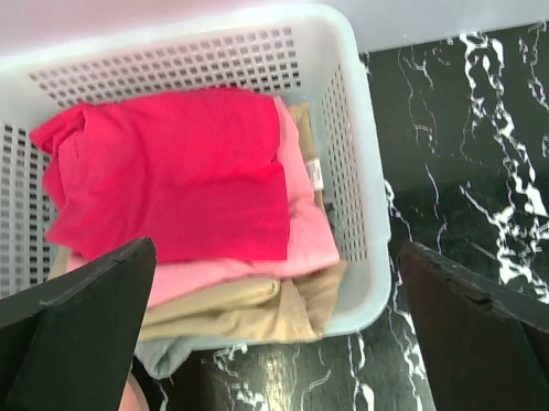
The photo shows the white basket located at (361, 183), relative to the crimson tee located at (175, 172), on the right.
Since the white basket located at (361, 183) won't move, the beige tee located at (237, 315) must go to the right in the image to meet it.
Vertical direction of the beige tee located at (237, 315) from the crimson tee located at (175, 172) in the frame: down
To avoid the pink tee located at (303, 244), the gripper should sidestep left.
